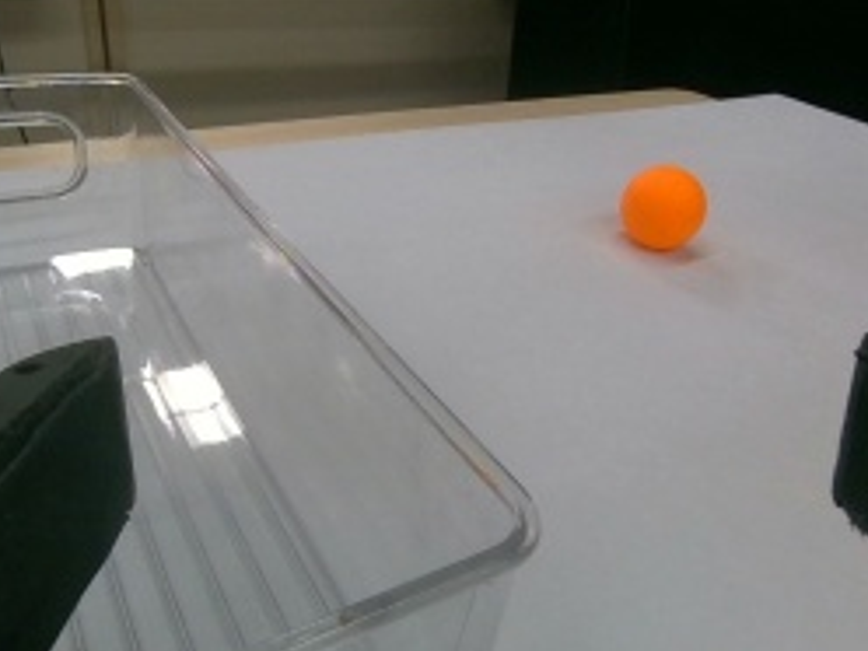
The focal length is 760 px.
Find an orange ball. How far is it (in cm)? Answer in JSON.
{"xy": [659, 197], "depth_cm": 35.2}
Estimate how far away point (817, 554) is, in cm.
20.9
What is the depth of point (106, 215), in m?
0.309
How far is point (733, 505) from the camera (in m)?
0.223
